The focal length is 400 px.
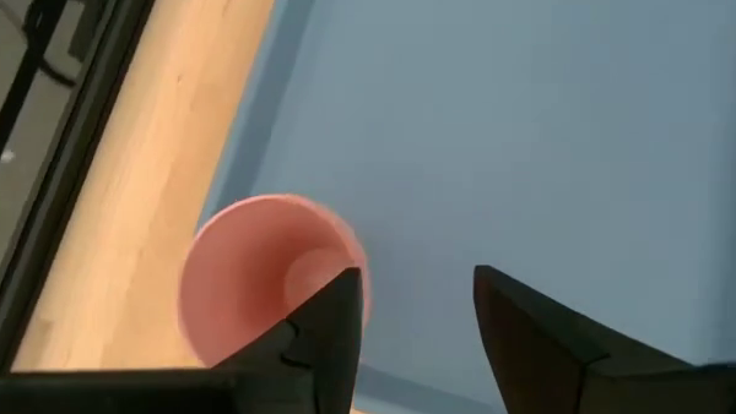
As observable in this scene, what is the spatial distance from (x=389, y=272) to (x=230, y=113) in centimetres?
17.1

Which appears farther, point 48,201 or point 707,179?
point 48,201

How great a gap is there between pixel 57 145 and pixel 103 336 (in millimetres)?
146

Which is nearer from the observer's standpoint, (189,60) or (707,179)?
(707,179)

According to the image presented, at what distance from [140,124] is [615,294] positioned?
1.175 feet

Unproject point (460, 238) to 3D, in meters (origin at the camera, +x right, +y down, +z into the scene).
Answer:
(0.061, 0.021, 0.260)

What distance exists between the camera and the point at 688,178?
0.830 ft

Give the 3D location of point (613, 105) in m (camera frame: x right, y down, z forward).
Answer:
(0.169, -0.070, 0.268)

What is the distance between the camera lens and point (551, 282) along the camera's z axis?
9.73 inches

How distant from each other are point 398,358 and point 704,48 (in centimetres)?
29.7

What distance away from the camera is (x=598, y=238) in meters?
0.250

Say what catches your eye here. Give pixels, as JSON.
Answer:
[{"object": "pink cup", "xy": [266, 279]}]

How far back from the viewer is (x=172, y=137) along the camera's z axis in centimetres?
30.6

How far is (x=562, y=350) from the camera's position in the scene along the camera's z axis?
6.3 cm

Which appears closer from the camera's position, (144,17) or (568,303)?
(568,303)

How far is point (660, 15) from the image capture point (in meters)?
0.276

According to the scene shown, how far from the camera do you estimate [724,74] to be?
0.861 feet

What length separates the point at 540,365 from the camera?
0.070 metres
